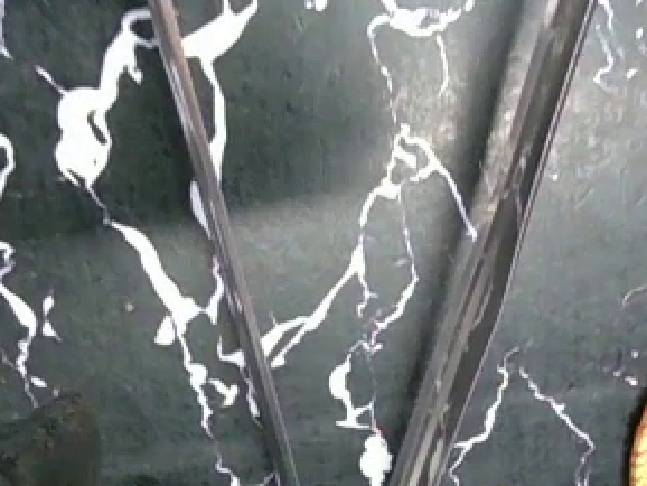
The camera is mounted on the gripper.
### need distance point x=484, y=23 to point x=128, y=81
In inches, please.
~3.1 inches

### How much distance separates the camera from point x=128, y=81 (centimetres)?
~20.9 centimetres

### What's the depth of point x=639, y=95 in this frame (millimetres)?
~228 millimetres

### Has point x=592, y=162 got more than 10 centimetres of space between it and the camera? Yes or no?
Yes

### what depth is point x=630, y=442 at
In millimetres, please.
~265 millimetres

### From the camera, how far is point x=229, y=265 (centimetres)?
~22.7 centimetres

